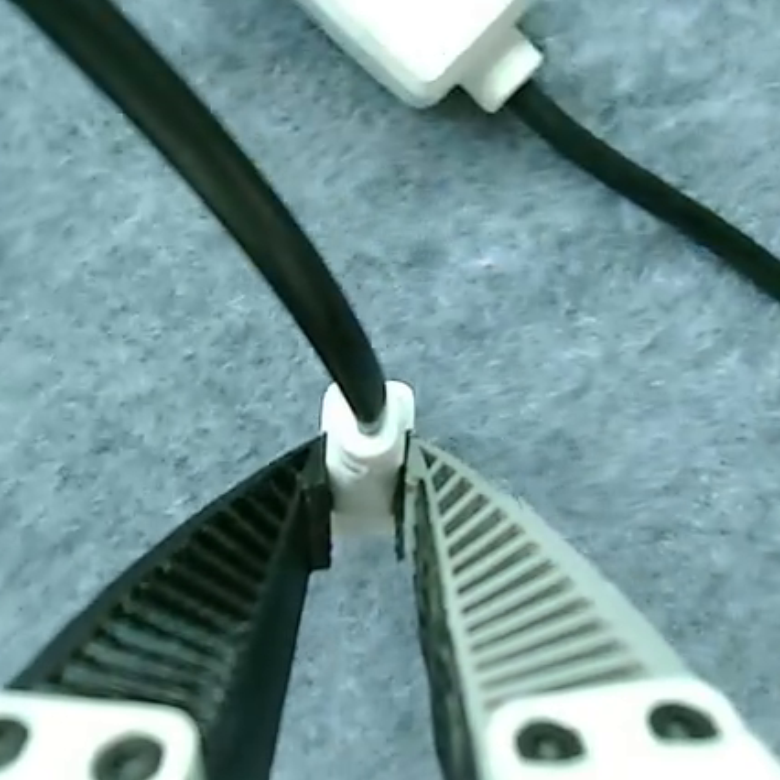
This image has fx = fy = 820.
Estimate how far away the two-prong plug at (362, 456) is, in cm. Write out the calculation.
Physical span ≈ 1.2 cm
Opposite edges: (326, 455), (402, 458)
Apparent span = √((402 − 326)² + (458 − 455)²) = 76 px
Depth = focal length × physical span ÷ apparent span = 820 × 1.2 ÷ 76 = 12.9 cm
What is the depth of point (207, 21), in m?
0.132
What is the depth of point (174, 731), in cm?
7.2
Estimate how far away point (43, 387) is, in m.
0.143
